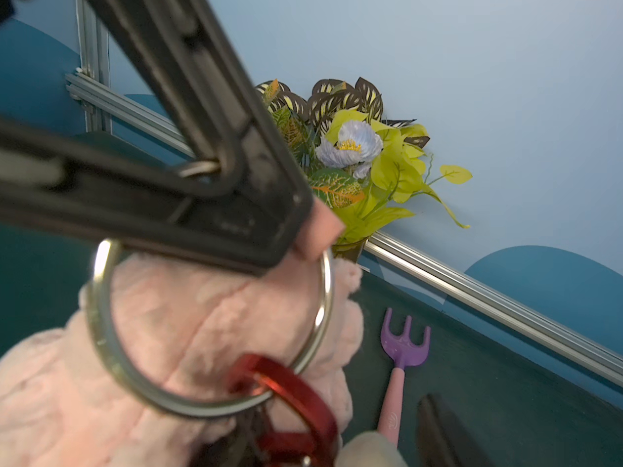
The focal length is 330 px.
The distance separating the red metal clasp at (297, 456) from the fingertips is 2 centimetres.
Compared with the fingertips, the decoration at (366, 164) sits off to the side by 3 centimetres right.
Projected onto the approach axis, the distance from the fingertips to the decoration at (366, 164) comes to 28 centimetres.
